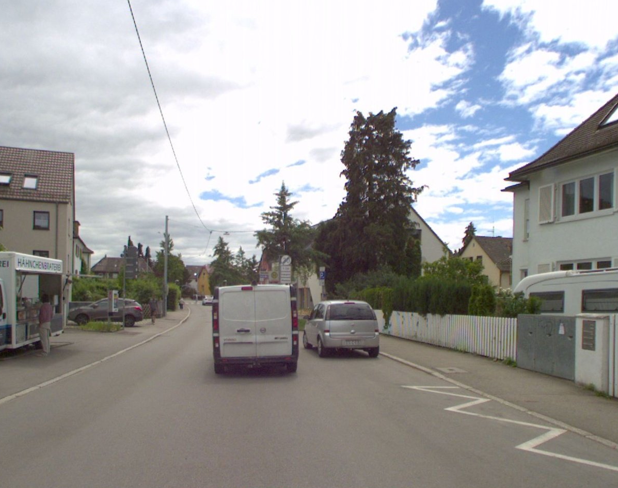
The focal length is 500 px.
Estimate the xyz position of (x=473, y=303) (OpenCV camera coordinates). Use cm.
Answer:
(457, 173, 1482)

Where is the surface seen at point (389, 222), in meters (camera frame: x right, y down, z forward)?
(4.87, -1.26, 32.98)

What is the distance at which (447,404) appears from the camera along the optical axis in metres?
7.64

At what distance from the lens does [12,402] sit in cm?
745

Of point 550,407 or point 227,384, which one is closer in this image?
point 550,407

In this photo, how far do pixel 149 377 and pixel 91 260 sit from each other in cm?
6855

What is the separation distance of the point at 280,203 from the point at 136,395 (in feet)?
76.9

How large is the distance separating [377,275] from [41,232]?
76.4ft

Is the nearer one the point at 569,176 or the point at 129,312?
the point at 569,176

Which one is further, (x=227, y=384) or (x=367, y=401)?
(x=227, y=384)

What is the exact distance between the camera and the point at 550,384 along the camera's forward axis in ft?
31.0

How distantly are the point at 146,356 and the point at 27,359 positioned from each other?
3264 mm

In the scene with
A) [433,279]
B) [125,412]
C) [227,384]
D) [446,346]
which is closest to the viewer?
[125,412]

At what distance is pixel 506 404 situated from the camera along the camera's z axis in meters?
7.75

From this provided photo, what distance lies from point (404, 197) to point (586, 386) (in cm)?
2603

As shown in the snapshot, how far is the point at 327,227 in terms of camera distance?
3610cm

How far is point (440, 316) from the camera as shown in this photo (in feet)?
54.1

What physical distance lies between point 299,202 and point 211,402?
22.8 meters

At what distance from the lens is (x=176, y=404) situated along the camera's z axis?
7317 mm

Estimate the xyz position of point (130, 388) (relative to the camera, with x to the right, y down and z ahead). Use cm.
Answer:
(-330, 262, 866)

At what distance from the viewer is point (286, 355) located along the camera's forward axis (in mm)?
10061

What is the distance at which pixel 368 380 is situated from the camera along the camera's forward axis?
381 inches

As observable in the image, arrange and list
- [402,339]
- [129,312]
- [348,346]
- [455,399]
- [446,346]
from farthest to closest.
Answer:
[129,312]
[402,339]
[446,346]
[348,346]
[455,399]
